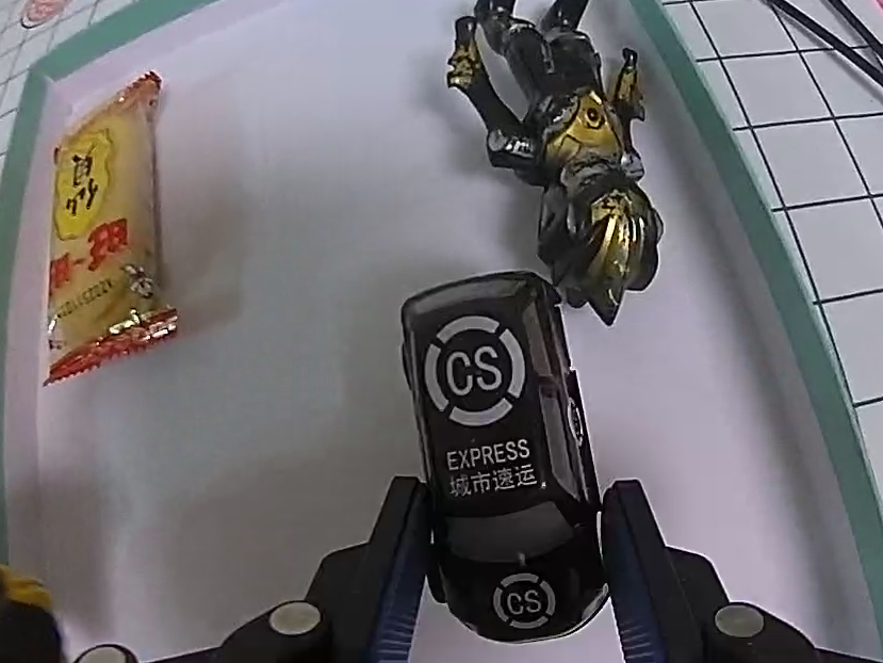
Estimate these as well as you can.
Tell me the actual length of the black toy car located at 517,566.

68mm.

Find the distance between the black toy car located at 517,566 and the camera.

109mm.

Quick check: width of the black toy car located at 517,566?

29mm.

